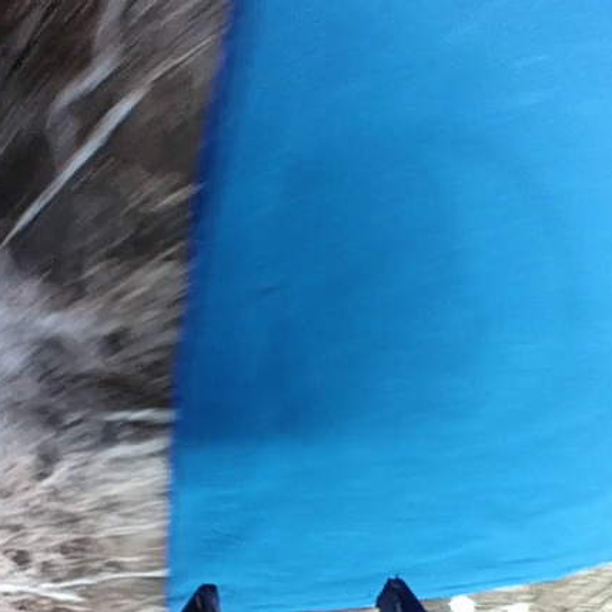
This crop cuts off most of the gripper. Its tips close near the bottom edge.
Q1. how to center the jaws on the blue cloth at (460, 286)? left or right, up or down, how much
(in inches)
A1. 1.6 to the right / 2.0 up

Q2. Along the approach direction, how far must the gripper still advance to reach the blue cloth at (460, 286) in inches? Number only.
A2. 2.1

